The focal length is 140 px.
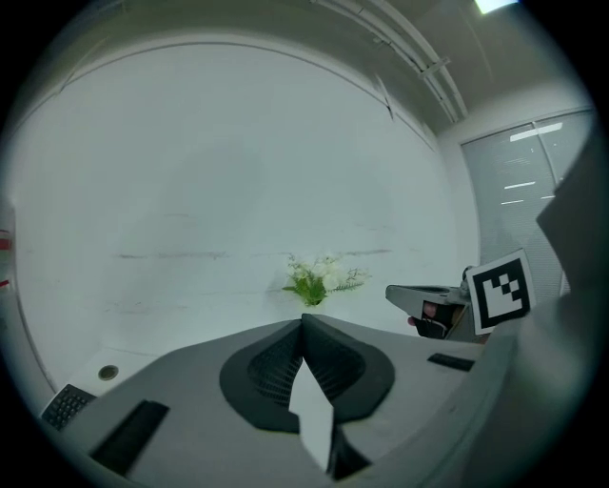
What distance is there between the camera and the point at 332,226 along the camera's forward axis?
1.768ft

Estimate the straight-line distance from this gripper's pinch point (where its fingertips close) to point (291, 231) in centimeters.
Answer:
37.9

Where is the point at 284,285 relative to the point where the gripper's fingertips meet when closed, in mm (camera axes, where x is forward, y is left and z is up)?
(341, 78, -79)

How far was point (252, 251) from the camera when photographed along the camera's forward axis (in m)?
0.42

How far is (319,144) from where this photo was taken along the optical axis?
0.54 meters

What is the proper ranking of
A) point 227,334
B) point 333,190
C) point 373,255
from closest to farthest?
point 227,334 → point 333,190 → point 373,255

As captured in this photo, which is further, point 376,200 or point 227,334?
point 376,200

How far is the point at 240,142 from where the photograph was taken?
1.341 ft

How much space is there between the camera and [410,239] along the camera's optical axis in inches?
30.96

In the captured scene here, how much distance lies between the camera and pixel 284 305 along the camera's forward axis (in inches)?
17.64

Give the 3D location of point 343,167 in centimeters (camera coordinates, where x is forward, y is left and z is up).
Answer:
(58.1, -16.6, 34.3)

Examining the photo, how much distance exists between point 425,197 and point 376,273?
90.1 centimetres

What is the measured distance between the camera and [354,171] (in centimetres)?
60.7

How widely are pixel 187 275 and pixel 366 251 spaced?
0.67 metres

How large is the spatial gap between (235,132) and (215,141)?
8.0 centimetres

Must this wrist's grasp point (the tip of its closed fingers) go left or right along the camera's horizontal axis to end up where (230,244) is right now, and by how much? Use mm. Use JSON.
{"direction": "left", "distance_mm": 227}

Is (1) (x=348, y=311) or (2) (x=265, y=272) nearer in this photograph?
(2) (x=265, y=272)

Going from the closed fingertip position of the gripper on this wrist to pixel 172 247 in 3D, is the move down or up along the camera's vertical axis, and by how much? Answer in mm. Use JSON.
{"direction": "up", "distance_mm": 46}

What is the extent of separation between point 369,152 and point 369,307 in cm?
79.7

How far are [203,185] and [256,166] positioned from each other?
18.1cm

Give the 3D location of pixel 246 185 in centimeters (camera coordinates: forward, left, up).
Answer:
(41.8, 18.6, 18.8)

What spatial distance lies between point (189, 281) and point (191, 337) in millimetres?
179

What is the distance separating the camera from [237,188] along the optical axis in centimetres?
40.6

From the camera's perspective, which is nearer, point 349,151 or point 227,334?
point 227,334

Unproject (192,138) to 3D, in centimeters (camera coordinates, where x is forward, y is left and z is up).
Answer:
(34.2, 37.9, 35.6)

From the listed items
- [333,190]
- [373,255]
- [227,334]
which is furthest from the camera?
[373,255]

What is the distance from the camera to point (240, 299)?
1.291 ft
